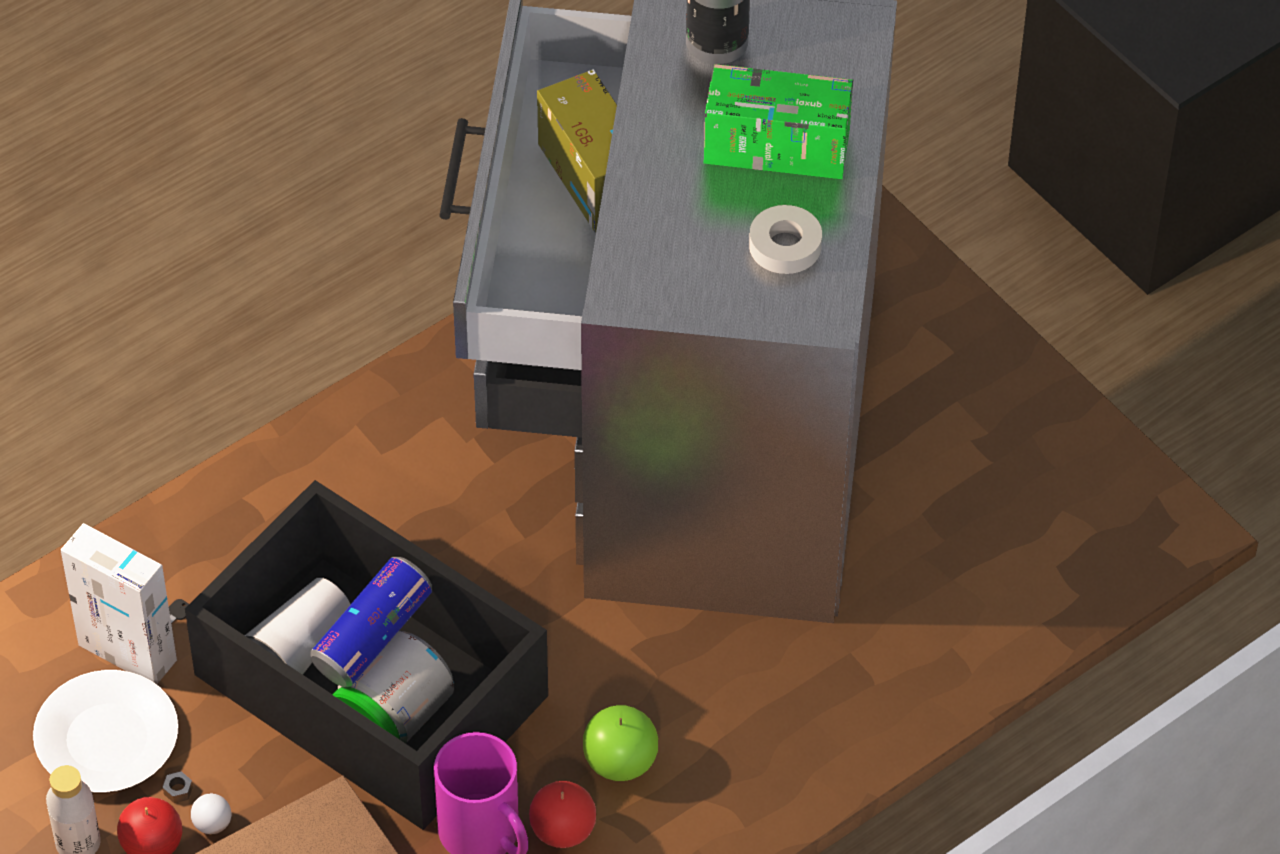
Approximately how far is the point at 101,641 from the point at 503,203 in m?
0.605

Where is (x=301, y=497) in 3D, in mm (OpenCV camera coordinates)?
(-343, 71, 4177)

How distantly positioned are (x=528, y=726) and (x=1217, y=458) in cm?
136.4

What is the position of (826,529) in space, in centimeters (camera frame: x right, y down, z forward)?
(18.5, 10.2, 410.2)

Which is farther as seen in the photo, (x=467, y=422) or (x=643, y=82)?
(x=467, y=422)

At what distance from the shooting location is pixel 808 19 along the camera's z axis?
4114 mm

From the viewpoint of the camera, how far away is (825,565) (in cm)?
415.2

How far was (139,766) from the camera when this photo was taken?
4113 millimetres

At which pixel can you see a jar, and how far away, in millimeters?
(401,686), 4080 millimeters

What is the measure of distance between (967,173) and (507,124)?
1.510 meters

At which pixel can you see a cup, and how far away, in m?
[301,623], 4.148 m

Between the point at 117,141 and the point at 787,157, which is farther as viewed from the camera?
the point at 117,141

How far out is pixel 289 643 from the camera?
413.3 cm

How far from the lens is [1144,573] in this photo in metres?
4.272

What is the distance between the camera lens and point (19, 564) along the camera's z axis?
5093mm

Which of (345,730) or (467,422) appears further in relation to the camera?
(467,422)

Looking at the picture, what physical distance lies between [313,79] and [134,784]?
5.552 ft

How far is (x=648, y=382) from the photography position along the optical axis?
3943 millimetres

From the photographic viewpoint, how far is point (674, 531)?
13.568ft
